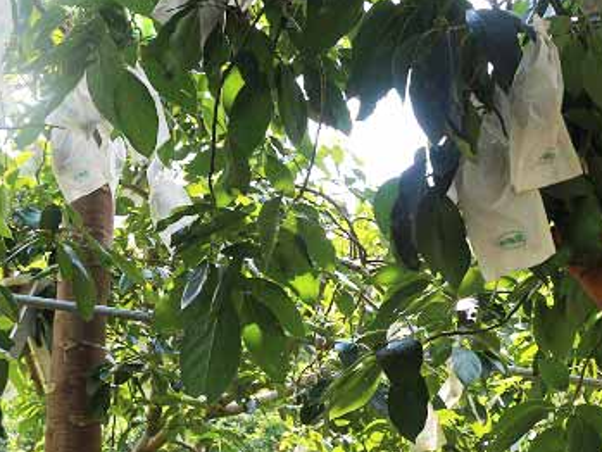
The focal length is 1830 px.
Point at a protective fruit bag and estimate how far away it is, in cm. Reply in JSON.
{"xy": [501, 207], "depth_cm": 240.3}
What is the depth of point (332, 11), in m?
2.367
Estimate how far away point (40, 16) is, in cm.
262.4
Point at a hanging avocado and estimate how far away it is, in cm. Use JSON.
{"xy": [578, 223], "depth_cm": 255.4}
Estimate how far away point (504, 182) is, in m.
2.399
